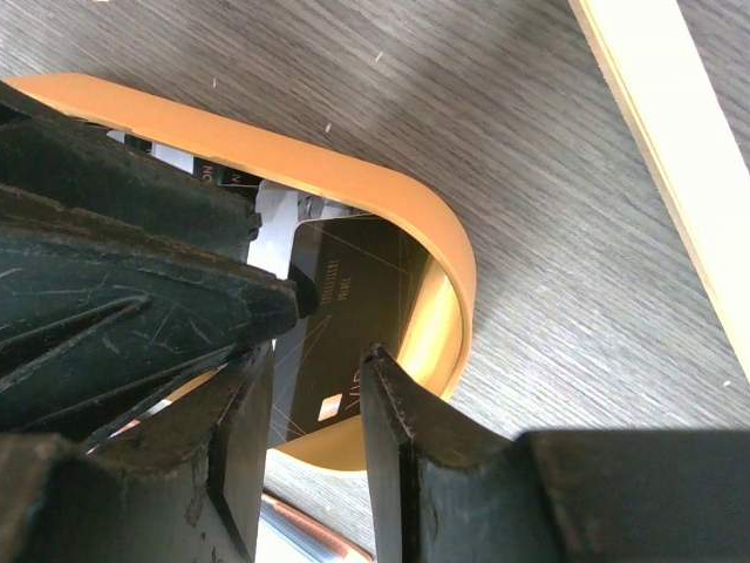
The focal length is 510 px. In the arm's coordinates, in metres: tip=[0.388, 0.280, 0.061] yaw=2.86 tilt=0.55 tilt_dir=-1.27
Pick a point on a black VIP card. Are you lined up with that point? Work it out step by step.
Black VIP card: at (361, 258)
Spot straight below the gripper: (330, 327)
Error right in the image ≈ 0.007 m
Error up in the image ≈ 0.021 m
Image right, in the arm's axes = (cos(yaw), sin(yaw)) = (cos(2.86), sin(2.86)) = (-0.961, 0.278)
Image up, in the arm's axes = (-sin(yaw), cos(yaw)) = (-0.278, -0.961)
Move = error right × image right + error up × image up = 0.007 × (-0.961, 0.278) + 0.021 × (-0.278, -0.961) = (-0.013, -0.018) m
Target = tip + move = (0.388, 0.280) + (-0.013, -0.018) = (0.375, 0.262) m
Distance to move = √((-0.013)² + (-0.018)²) = 0.022 m
Lined up (within 0.02 m)? 0.022 ≥ 0.02, so no
